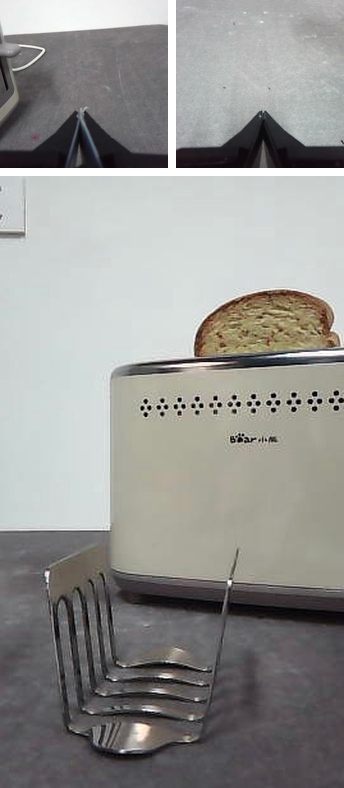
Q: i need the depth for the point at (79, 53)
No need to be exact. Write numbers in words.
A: five hundred fifty-three millimetres
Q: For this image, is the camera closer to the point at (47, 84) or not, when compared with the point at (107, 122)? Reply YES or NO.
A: NO
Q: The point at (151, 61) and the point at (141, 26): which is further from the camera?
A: the point at (141, 26)
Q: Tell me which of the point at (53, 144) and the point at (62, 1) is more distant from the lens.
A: the point at (62, 1)
